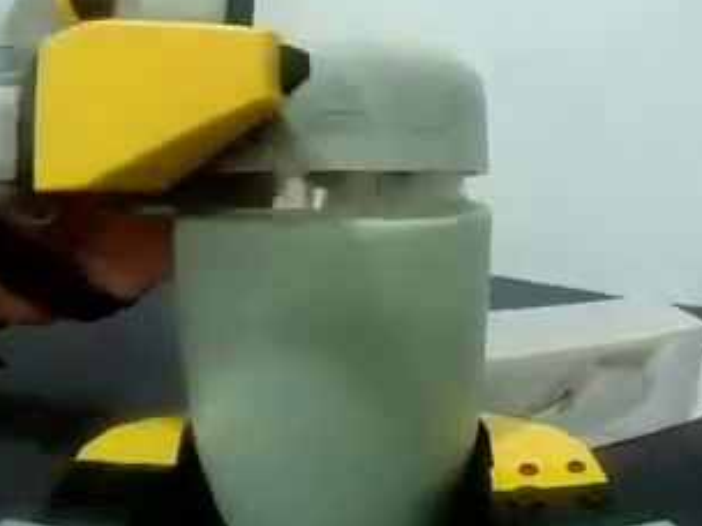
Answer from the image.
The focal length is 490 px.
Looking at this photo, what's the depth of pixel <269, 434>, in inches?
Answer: 3.0 in
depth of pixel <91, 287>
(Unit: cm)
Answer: 17.5 cm
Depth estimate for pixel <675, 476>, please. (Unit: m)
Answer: 0.196 m
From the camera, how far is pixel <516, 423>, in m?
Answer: 0.102 m
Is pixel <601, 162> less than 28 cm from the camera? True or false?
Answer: false
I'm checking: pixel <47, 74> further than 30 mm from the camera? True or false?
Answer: true
